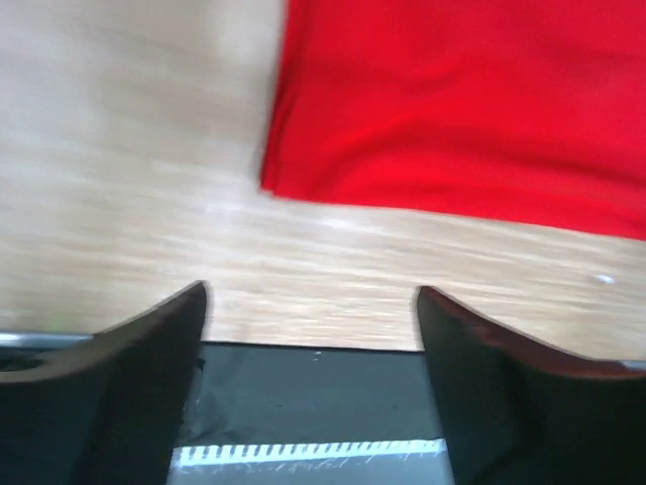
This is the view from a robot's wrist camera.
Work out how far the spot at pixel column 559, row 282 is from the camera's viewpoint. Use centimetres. about 35.0 cm
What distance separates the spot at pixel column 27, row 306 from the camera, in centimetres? about 23.1 cm
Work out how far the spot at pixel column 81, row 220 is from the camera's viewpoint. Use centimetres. about 21.7 cm
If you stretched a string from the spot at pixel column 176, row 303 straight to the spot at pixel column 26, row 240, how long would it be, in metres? about 0.151 m
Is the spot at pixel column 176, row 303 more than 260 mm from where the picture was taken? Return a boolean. false
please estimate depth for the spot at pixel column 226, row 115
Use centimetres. about 21.3 cm
